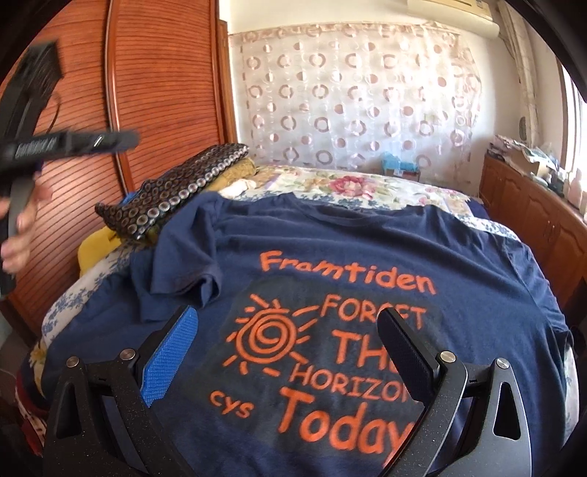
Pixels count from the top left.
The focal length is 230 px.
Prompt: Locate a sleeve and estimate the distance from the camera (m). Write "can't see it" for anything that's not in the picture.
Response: (183, 264), 0.25 metres

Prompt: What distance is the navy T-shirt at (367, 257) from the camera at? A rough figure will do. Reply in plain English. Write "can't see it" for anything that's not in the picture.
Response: Depth: 0.24 metres.

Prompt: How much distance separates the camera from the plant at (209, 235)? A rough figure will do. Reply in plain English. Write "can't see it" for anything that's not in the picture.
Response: can't see it

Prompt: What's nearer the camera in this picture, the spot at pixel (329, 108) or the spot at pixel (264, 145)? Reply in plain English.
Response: The spot at pixel (329, 108) is closer.

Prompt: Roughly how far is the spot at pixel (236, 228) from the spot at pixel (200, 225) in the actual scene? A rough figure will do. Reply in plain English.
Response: Just about 0.05 metres.

